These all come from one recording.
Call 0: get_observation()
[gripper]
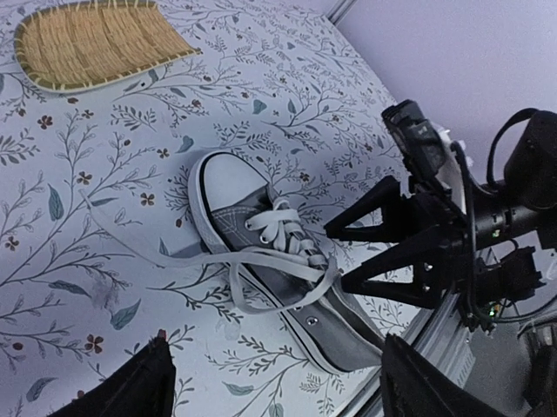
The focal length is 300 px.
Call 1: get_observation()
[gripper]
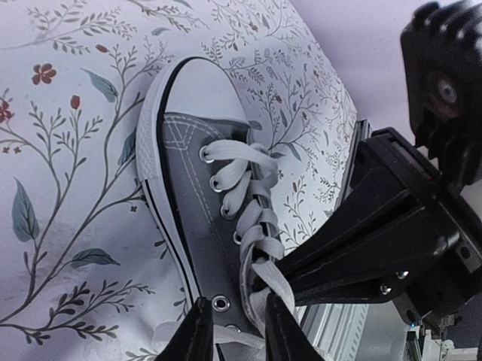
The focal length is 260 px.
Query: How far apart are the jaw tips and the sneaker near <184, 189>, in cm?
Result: 6.3 centimetres.
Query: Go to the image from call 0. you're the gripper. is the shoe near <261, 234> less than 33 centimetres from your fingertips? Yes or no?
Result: Yes.
